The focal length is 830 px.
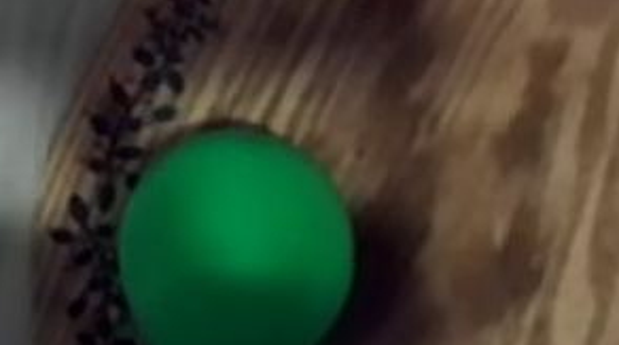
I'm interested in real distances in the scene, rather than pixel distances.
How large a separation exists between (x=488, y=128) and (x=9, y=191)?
0.151 meters

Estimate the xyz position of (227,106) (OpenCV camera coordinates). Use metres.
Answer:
(-0.024, -0.020, 0.243)

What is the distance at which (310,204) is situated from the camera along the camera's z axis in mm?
202

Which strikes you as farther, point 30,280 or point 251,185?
point 30,280

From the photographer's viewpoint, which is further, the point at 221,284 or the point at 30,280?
the point at 30,280

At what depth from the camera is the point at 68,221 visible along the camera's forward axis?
0.242 m

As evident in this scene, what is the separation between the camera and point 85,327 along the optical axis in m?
0.242

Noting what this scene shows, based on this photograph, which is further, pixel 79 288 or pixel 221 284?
pixel 79 288

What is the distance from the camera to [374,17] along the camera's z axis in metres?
0.246

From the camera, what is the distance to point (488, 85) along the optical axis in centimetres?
24.6

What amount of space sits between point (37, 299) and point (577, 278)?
0.167 metres

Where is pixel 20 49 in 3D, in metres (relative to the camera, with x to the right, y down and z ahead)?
(-0.092, -0.041, 0.251)

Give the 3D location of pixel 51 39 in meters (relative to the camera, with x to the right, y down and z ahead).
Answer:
(-0.081, -0.043, 0.250)

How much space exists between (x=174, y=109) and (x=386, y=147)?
6.4 centimetres

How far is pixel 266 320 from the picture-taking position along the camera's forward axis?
0.199m

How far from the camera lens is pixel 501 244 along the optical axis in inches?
9.67

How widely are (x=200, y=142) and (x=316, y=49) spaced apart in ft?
0.192

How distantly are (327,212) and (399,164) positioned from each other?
49 mm

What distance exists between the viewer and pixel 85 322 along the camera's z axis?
0.242 m

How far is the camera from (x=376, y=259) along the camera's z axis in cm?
24.6

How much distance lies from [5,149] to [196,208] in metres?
0.091
